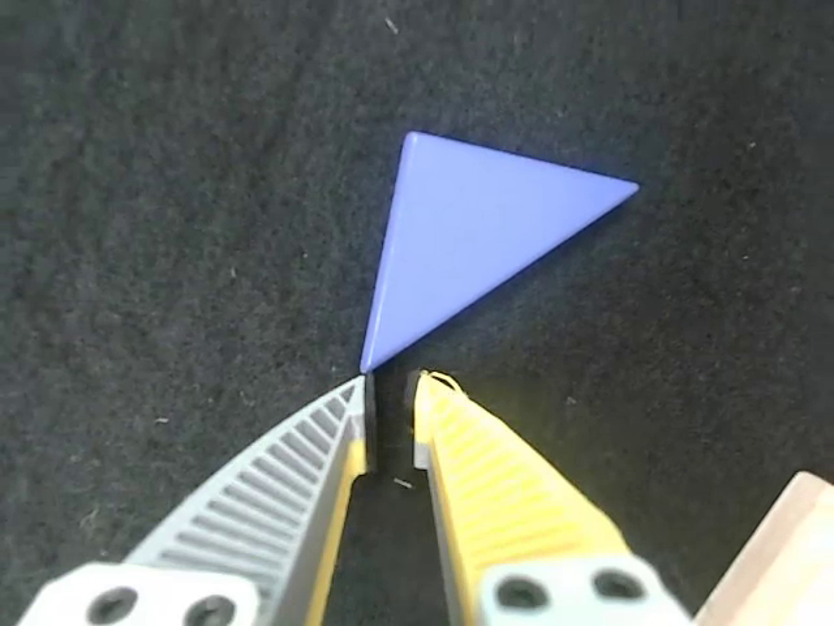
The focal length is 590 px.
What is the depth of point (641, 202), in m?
0.128
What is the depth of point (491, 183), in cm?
12.0
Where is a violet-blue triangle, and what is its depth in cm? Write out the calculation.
Position in the image: (476, 236)
Endpoints: (405, 138), (502, 282)
Apparent span = sqrt((502 - 405)**2 + (282 - 138)**2) = 174 px
True span ~ 3.5 cm
Depth = focal length * true span / apparent span = 590 * 3.5 / 174 = 11.9 cm
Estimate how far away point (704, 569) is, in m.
0.139
